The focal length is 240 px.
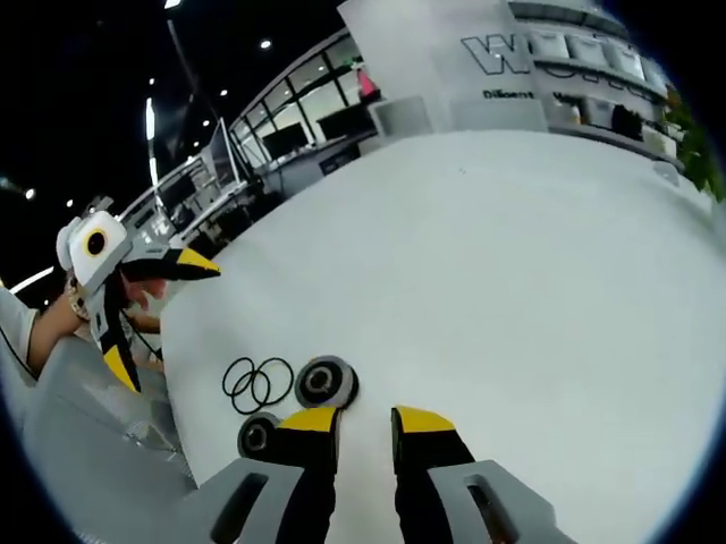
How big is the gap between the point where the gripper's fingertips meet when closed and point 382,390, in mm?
23

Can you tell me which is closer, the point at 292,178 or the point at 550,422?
the point at 550,422

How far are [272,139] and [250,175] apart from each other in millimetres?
1952

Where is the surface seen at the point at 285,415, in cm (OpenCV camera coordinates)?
(-5.9, 9.3, 15.2)

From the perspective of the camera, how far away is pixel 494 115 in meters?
0.760

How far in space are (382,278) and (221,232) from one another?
12.960 feet

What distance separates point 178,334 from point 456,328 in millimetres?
401

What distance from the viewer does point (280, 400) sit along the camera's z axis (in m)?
0.163

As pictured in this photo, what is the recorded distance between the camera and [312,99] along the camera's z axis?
2801 mm

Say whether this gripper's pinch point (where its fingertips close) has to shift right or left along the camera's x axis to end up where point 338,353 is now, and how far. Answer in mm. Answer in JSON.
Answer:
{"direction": "left", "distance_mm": 25}

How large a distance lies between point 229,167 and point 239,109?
442.0 centimetres

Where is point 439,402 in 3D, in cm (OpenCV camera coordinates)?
(4.4, 6.8, 12.8)

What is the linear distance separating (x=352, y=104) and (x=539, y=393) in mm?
3685

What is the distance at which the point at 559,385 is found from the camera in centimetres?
10.1

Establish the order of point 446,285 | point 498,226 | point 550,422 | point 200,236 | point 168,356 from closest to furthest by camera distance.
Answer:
point 550,422 → point 446,285 → point 498,226 → point 168,356 → point 200,236

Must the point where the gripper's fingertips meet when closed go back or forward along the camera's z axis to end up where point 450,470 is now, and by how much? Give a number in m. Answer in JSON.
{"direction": "back", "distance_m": 0.075}

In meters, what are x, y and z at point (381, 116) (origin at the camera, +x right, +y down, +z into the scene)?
(0.112, -1.221, 1.370)

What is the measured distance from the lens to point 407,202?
354 millimetres

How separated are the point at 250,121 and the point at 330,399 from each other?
5.333m

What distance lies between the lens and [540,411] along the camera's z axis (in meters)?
0.097

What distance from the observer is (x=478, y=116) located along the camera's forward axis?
0.811 metres

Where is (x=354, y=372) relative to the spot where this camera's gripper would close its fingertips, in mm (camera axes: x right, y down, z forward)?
(-12, -5, 32)

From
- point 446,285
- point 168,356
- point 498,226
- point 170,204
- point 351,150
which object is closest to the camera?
point 446,285

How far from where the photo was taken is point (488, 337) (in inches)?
5.83

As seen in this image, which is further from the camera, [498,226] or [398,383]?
[498,226]

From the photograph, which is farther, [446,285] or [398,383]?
[446,285]

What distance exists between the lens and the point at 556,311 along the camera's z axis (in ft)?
0.451
